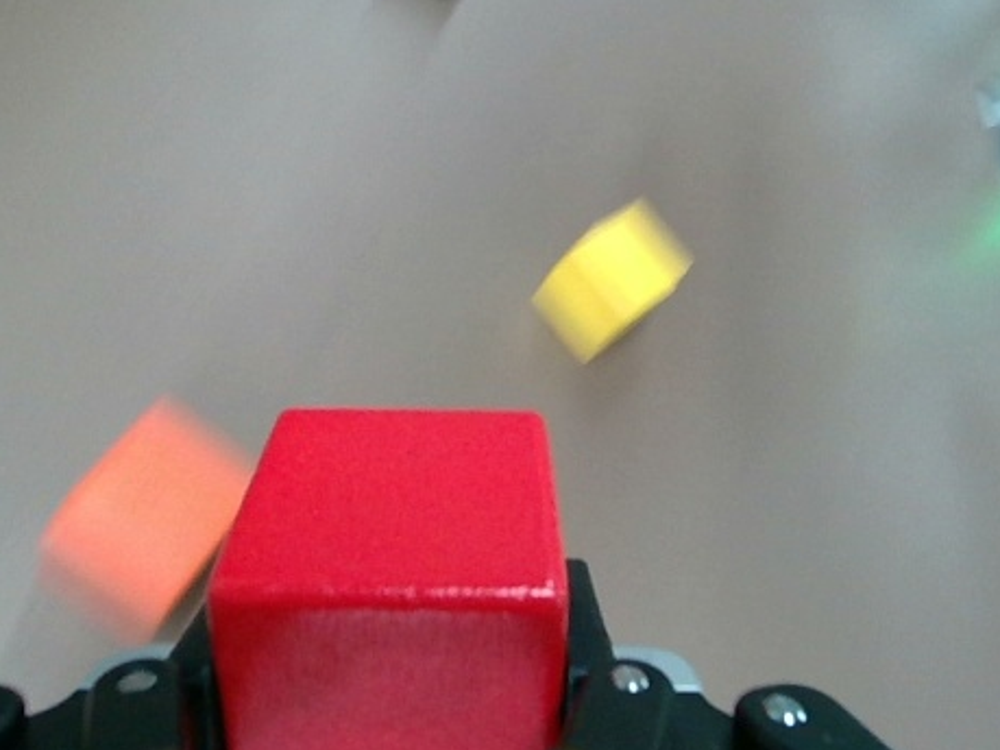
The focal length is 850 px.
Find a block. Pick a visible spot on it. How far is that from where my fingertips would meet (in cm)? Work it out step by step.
Where the fingertips would meet: at (405, 603), depth ≈ 16.4 cm
Block: at (391, 581), depth ≈ 11.2 cm
Forward = object depth - fingertip depth = 11.2 - 16.4 = -5.2 cm
Right of the fingertips ≈ 0.1 cm
Down from the fingertips ≈ -2.3 cm
Total distance = √(forward² + right² + down²) = √((-5.2)² + 0.1² + (-2.3)²) = 5.7 cm
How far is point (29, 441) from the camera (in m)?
0.331
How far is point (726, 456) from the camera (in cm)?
48.3
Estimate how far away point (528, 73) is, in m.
0.601
